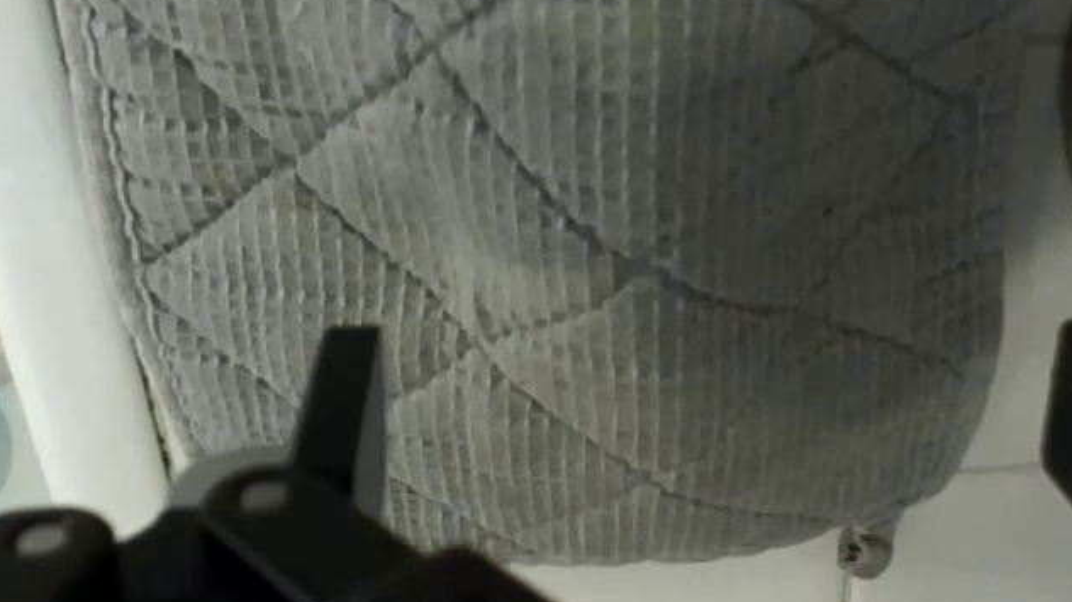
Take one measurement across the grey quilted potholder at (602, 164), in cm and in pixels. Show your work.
Real span ≈ 16.2 cm
Endpoints: (98, 179), (1006, 153)
Span in pixels = √((1006 − 98)² + (179 − 153)²) = 908 px
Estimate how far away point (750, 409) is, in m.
0.229
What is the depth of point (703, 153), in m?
0.179
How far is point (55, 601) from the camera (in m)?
0.099
